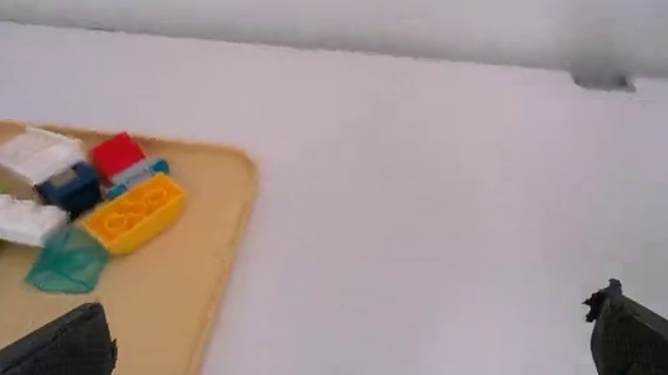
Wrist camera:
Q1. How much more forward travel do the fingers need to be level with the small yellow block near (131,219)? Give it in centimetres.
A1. approx. 21.6 cm

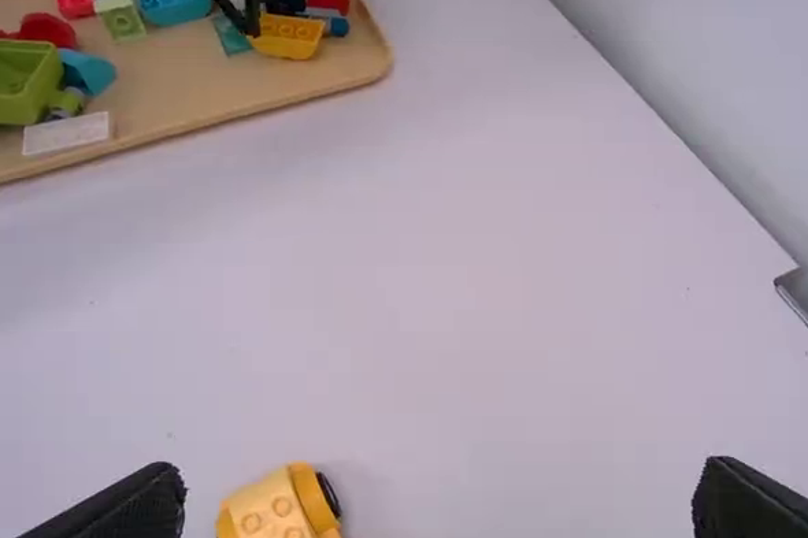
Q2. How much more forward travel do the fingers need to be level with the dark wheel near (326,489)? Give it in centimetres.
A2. approx. 14.5 cm

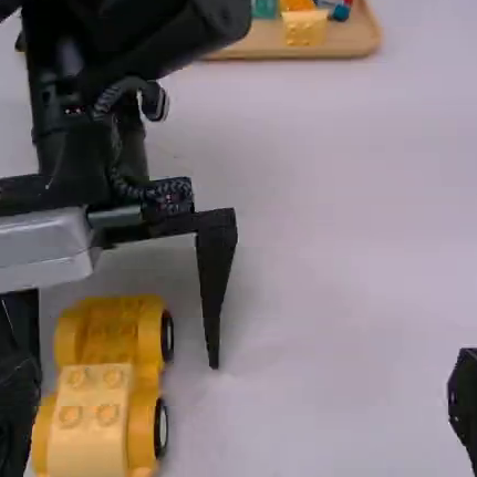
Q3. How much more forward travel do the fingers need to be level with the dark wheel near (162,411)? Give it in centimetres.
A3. approx. 7.9 cm

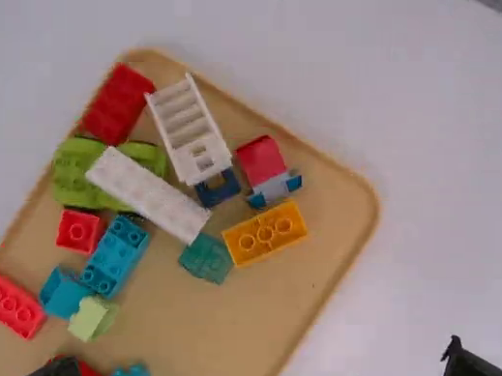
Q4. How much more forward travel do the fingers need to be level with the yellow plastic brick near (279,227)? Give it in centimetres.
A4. approx. 20.5 cm

